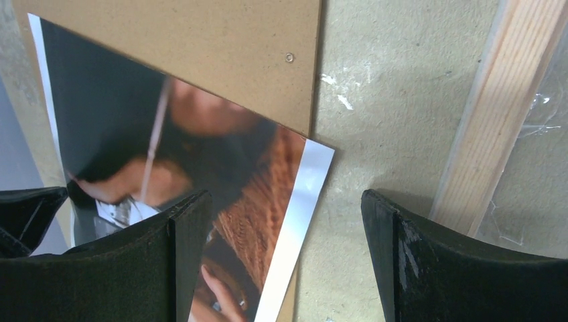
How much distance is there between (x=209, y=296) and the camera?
259 mm

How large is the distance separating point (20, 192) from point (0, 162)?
0.149 metres

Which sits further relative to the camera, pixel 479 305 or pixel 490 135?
pixel 490 135

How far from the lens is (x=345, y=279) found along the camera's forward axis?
0.177 meters

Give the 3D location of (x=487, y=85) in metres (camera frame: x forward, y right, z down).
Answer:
(0.112, 0.077, -0.031)

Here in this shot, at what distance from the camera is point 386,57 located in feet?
0.413

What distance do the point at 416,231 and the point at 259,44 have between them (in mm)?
119

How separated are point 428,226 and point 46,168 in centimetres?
43.7

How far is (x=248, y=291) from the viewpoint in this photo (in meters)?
0.227

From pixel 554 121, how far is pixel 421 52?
54 millimetres

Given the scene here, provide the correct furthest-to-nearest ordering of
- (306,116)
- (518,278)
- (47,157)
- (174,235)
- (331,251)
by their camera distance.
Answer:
(47,157) → (331,251) → (306,116) → (174,235) → (518,278)

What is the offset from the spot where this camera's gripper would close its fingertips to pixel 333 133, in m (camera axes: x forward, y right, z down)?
(0.000, 0.024, -0.032)

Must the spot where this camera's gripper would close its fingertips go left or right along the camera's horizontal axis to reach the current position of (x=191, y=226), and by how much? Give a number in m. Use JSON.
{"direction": "left", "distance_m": 0.038}

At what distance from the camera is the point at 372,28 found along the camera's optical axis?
0.409 ft

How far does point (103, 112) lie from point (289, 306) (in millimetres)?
221

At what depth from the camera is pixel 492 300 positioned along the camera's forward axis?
0.056 m

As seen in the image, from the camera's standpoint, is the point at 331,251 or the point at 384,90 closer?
the point at 384,90

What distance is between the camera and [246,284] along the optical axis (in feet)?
0.741

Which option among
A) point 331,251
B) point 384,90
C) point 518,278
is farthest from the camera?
point 331,251

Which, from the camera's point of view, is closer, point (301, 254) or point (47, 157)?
point (301, 254)

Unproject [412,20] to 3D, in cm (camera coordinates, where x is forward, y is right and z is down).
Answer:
(11.7, 5.0, -5.9)

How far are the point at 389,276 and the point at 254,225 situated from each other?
10.9cm

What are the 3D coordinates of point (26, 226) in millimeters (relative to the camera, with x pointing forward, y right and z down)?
(290, -265, 61)

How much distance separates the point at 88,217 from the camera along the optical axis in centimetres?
33.8

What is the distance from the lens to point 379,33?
0.124m

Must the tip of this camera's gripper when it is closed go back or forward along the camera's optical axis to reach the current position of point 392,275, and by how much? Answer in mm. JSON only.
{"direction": "back", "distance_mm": 43}

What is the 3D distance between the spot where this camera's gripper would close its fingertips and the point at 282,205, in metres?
0.033
